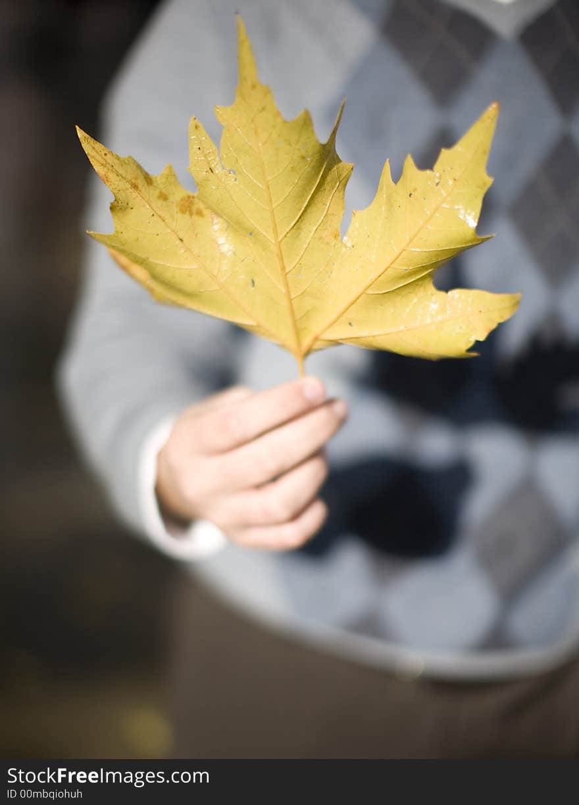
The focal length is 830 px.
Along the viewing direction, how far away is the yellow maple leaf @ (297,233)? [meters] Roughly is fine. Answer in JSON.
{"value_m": 0.40}

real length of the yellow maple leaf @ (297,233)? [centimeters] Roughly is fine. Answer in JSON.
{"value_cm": 21}

